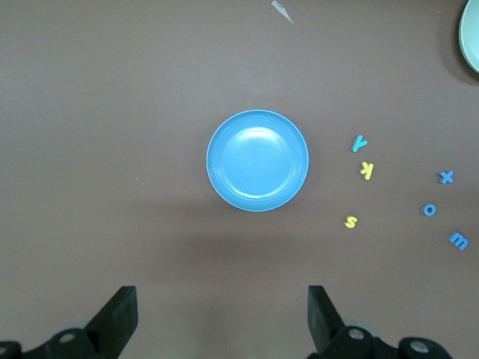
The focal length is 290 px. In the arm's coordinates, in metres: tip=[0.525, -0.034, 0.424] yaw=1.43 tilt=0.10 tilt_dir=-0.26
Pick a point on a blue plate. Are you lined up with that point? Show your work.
Blue plate: at (256, 160)
Where the gripper would land: (239, 174)
Gap right in the picture ≈ 0.035 m
Gap up in the picture ≈ 0.027 m
Picture right, in the arm's axes = (cos(yaw), sin(yaw)) = (cos(1.43), sin(1.43)) = (0.140, 0.990)
Picture up, in the arm's axes = (-sin(yaw), cos(yaw)) = (-0.990, 0.140)
Move = gap right × picture right + gap up × picture up = 0.035 × (0.140, 0.990) + 0.027 × (-0.990, 0.140) = (-0.022, 0.038) m
Target = tip + move = (0.525, -0.034) + (-0.022, 0.038) = (0.503, 0.004) m
Length of the move = √((-0.022)² + 0.038²) = 0.044 m
Lined up (within 0.02 m)? 0.044 ≥ 0.02, so no
